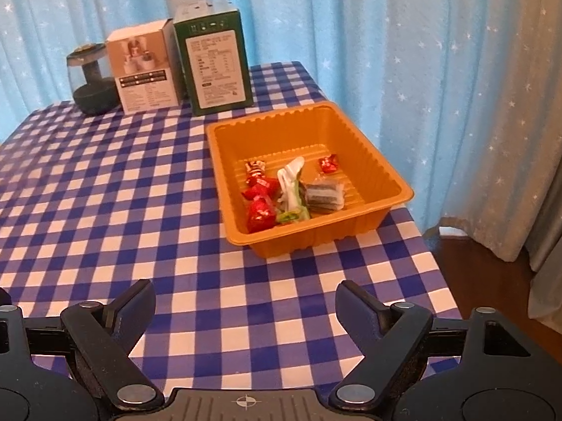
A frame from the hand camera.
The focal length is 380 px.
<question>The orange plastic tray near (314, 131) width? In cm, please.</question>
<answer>21.2 centimeters</answer>
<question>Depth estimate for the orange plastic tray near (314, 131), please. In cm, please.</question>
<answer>59.7 centimeters</answer>
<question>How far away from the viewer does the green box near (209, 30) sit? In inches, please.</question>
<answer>25.2 inches</answer>
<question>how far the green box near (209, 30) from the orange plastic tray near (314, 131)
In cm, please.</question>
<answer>27.2 centimeters</answer>
